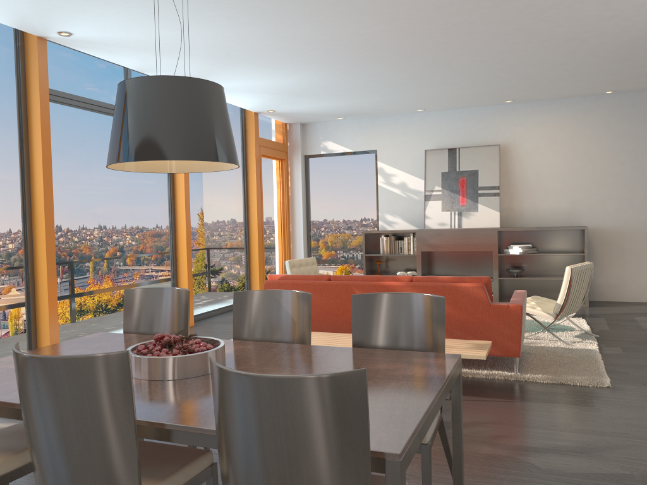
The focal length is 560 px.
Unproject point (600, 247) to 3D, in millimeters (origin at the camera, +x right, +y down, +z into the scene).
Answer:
(4249, 148, 8592)

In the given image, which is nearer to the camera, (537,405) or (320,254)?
(537,405)

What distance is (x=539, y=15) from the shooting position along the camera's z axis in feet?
16.6

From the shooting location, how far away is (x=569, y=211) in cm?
873

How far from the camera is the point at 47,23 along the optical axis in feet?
16.1

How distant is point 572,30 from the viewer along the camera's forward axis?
549cm

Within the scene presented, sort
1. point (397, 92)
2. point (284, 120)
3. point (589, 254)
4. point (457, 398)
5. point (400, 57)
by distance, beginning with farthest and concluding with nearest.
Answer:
point (284, 120), point (589, 254), point (397, 92), point (400, 57), point (457, 398)

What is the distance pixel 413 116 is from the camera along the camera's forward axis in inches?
377

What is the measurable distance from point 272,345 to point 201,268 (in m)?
5.31

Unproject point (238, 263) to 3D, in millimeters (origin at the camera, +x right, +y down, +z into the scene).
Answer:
(-1358, 406, 8951)

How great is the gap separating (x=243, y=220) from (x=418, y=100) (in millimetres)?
3348

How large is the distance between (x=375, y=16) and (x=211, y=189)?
4106 millimetres

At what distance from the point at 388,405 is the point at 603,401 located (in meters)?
2.83

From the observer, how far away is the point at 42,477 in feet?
5.92

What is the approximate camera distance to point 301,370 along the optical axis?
7.87ft

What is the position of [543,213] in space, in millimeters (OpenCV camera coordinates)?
(3489, -388, 8878)

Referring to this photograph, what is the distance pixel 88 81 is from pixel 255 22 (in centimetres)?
221

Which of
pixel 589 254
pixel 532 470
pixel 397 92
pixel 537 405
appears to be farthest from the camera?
pixel 589 254

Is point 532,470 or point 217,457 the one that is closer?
point 532,470

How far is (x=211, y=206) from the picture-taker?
8.26m

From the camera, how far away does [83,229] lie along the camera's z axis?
19.6 feet

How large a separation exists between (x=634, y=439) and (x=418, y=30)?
389cm

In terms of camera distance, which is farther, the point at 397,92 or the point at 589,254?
the point at 589,254
